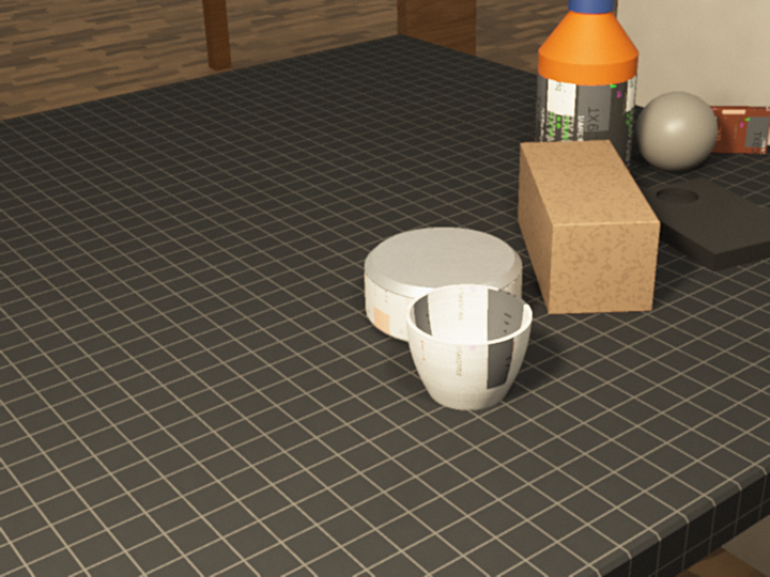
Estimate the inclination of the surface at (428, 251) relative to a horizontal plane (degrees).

0°.

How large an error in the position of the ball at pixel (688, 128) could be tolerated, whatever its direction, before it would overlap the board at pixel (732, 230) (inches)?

0.9 inches.

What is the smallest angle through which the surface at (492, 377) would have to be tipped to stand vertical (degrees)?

14°.

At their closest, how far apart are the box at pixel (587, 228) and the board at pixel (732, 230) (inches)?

0.5 inches.

